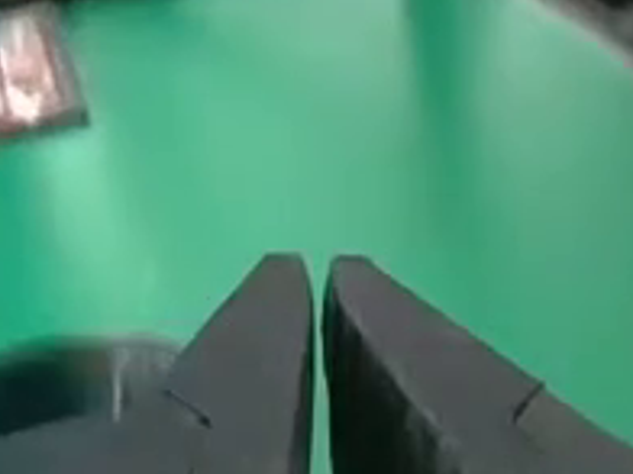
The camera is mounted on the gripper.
The depth of the spot at x=324, y=472 minus the depth of the spot at x=544, y=453 comes out to 25.7 centimetres.
Weighing the spot at x=511, y=436 against the spot at x=618, y=88 for camera distance, the nearer is the spot at x=511, y=436.
The picture puts the spot at x=592, y=359 at a depth of 38.8 centimetres.
The range from the camera to the spot at x=369, y=362 is 8.4 centimetres.
The distance between the lens and the spot at x=612, y=411 is 36.7 centimetres.
The vector from the spot at x=592, y=359 to the spot at x=324, y=472 has a length of 11.7 centimetres.
Between the spot at x=612, y=411 and the spot at x=618, y=88, the distance is 22.8 centimetres.
